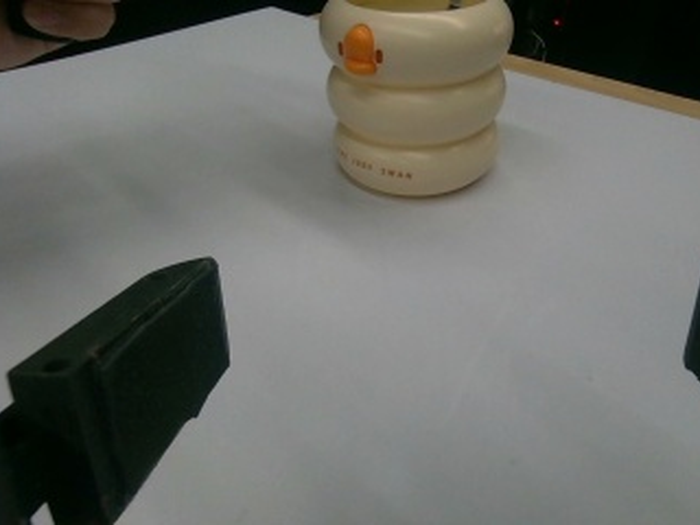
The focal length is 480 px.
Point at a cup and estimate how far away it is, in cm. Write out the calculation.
Pixel: (421, 108)
Edge pixels: (329, 98), (504, 98)
Size in the image = 504 - 329 = 175 px
Actual size ≈ 9.5 cm
Depth = focal length × actual size / size in the image = 480 × 9.5 / 175 = 26.1 cm
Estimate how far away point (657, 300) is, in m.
0.215
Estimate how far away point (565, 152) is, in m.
0.320
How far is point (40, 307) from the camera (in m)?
0.213
